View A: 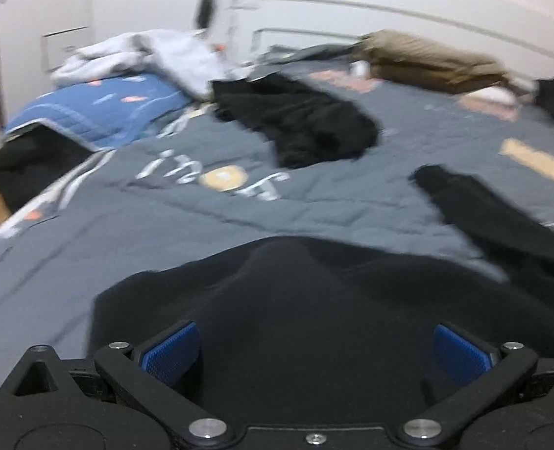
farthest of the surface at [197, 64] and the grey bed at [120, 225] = the surface at [197, 64]
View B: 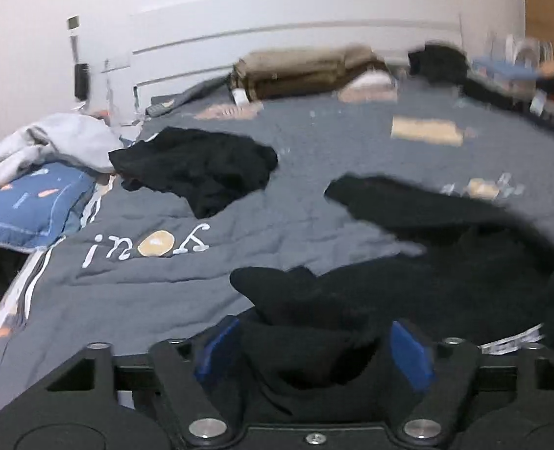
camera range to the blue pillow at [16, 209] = 647 millimetres
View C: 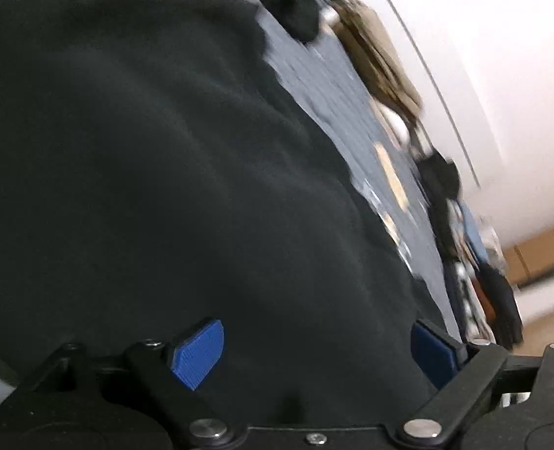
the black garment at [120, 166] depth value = 141 millimetres
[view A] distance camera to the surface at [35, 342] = 246 millimetres
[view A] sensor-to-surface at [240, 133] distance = 635 millimetres
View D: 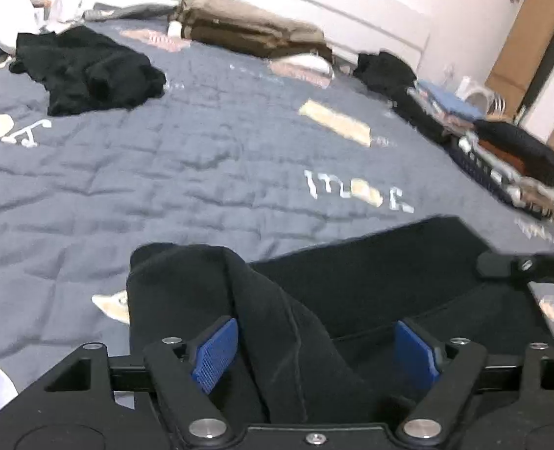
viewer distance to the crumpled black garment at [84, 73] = 483 millimetres
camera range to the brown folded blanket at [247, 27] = 1218 millimetres
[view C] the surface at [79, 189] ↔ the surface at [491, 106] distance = 2014 millimetres
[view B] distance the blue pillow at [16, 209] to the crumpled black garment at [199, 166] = 431 millimetres
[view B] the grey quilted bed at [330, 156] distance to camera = 791 millimetres
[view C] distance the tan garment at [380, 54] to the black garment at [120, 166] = 1424 millimetres
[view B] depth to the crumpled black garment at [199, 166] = 689 millimetres
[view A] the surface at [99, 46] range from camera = 831 millimetres
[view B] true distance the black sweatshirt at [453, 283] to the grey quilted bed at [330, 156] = 521 millimetres
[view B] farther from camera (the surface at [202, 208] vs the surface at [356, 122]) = the surface at [356, 122]
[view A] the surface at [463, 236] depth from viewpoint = 411 millimetres
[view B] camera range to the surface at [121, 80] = 1612 millimetres
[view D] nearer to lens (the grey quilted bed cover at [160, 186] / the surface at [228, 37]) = the grey quilted bed cover at [160, 186]
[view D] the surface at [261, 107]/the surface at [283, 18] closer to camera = the surface at [261, 107]
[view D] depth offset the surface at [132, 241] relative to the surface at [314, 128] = -457 millimetres
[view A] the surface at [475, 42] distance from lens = 1351 millimetres
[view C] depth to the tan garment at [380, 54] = 1309 millimetres
